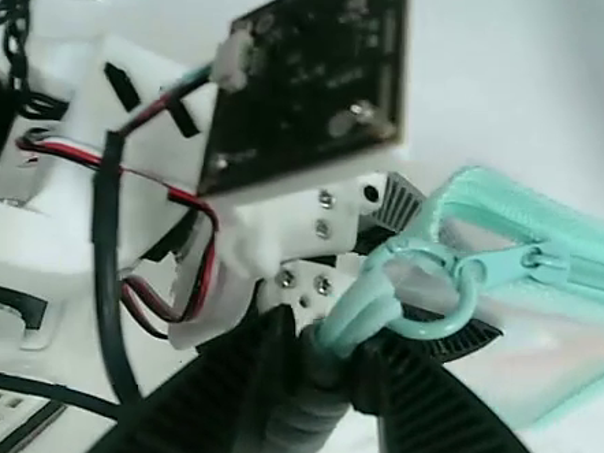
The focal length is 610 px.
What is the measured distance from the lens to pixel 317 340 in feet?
0.410

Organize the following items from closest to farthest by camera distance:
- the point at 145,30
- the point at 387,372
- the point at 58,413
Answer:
the point at 387,372
the point at 58,413
the point at 145,30

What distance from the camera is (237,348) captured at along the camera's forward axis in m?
0.118

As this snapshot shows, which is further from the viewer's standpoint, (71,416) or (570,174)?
(570,174)

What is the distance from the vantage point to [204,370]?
0.110 metres

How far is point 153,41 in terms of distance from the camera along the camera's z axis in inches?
15.24

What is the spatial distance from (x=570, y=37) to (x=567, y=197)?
0.466ft

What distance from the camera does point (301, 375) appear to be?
128 millimetres

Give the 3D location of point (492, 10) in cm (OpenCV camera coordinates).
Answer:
(14.4, -16.3, 45.9)

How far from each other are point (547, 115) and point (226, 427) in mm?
399

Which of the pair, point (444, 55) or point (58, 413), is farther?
point (444, 55)

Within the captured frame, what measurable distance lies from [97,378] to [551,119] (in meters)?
0.338

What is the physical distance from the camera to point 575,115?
436mm

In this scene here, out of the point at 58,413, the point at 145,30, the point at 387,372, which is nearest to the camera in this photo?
the point at 387,372

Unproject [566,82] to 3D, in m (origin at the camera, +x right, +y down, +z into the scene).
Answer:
(0.196, -0.107, 0.447)

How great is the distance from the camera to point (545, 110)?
1.418 ft

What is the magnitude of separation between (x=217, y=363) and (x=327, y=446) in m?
0.225

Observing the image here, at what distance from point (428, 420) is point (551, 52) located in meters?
0.429

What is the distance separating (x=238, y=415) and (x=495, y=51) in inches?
16.08

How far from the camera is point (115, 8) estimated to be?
39.1 cm

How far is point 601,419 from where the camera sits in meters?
0.354

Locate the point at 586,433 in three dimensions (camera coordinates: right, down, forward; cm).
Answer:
(16.6, 12.1, 34.9)

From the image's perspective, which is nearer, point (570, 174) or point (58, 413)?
point (58, 413)
